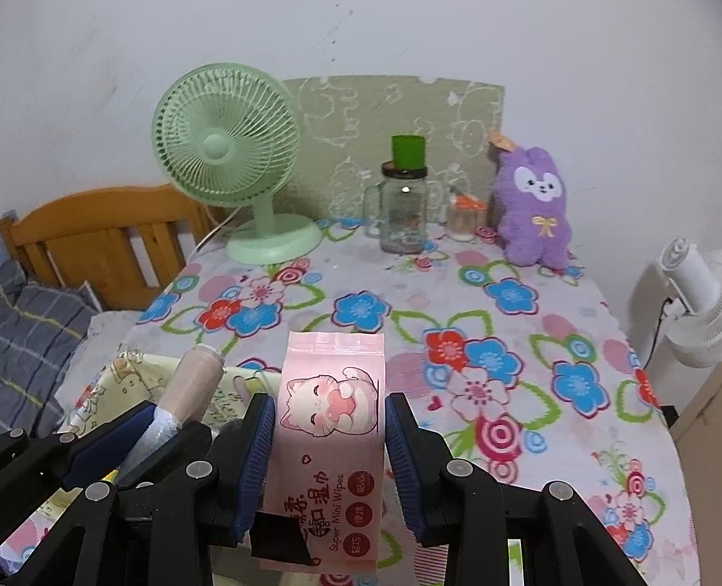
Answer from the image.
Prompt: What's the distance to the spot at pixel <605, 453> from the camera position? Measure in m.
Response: 0.253 m

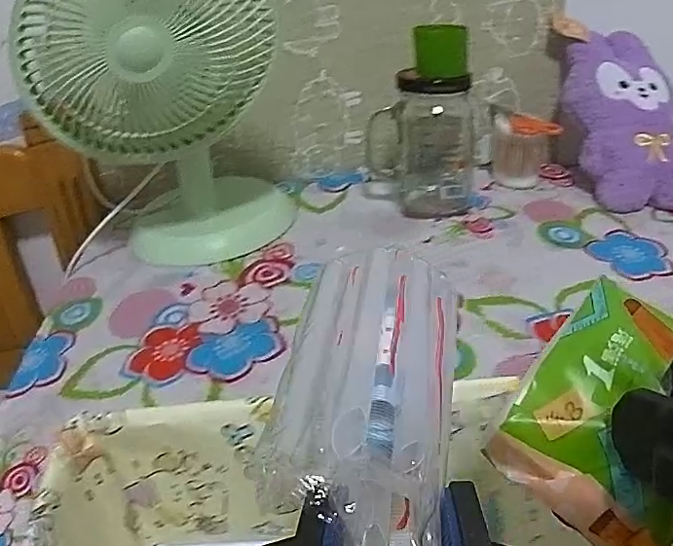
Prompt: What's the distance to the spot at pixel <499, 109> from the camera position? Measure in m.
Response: 0.682 m

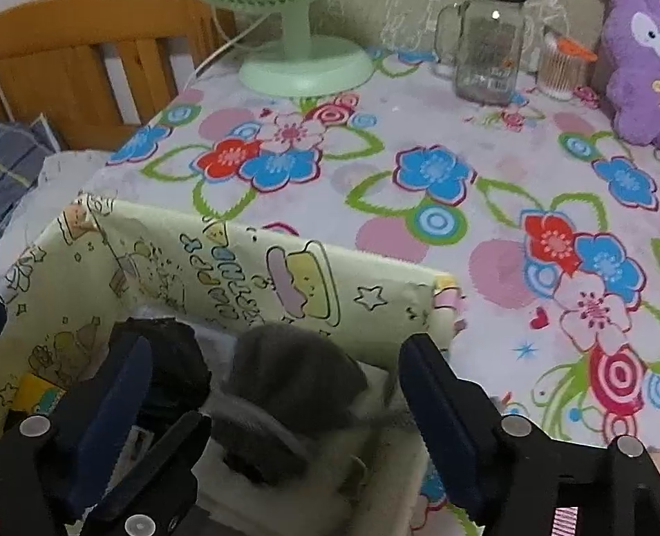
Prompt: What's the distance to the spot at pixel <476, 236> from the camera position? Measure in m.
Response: 0.314 m

